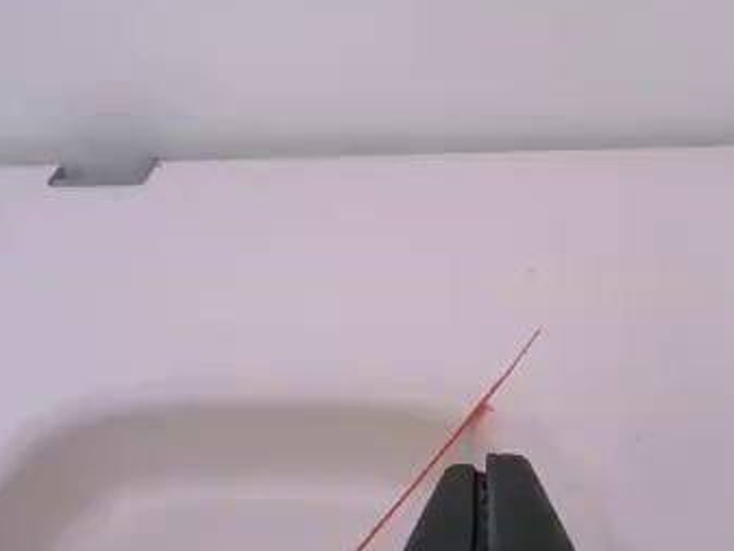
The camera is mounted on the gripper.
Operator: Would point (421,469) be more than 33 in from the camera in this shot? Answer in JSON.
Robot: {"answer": false}
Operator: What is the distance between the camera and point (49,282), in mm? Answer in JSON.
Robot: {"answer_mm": 490}
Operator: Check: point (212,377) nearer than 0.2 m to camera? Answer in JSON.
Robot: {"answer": false}
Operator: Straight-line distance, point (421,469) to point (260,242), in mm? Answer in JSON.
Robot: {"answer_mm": 208}
